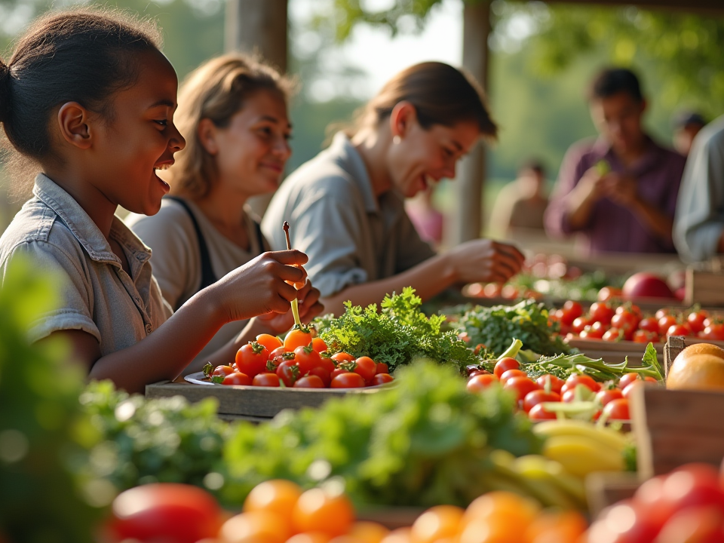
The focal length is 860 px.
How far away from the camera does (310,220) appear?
4.14 meters

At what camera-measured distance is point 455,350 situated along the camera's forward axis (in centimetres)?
282

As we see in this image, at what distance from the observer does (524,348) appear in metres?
3.36

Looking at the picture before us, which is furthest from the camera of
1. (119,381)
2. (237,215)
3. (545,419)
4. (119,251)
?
(237,215)

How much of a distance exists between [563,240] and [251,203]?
22.2ft

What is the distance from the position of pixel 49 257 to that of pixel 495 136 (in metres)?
2.66

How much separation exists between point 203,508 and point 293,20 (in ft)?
125

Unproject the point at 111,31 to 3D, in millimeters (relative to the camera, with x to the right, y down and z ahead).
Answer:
(-780, -748, 2692)

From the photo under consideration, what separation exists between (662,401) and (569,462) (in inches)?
8.2

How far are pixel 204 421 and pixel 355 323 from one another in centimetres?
116

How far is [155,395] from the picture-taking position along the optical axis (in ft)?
7.66

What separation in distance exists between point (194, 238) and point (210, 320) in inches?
50.3

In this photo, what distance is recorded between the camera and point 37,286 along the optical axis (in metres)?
1.02

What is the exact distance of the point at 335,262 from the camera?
4020mm

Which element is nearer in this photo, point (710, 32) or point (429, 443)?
point (429, 443)

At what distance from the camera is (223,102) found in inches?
154

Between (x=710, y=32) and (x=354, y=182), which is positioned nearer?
(x=354, y=182)

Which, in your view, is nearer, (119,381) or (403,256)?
(119,381)

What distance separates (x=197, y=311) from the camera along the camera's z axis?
2518mm

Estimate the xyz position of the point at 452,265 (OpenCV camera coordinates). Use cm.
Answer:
(43, -3, 409)

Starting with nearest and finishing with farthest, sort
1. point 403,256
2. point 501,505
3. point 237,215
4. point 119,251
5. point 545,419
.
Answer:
point 501,505, point 545,419, point 119,251, point 237,215, point 403,256

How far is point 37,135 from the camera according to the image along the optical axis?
2.62 meters

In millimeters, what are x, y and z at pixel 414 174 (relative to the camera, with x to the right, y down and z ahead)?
(269, -496, 4429)
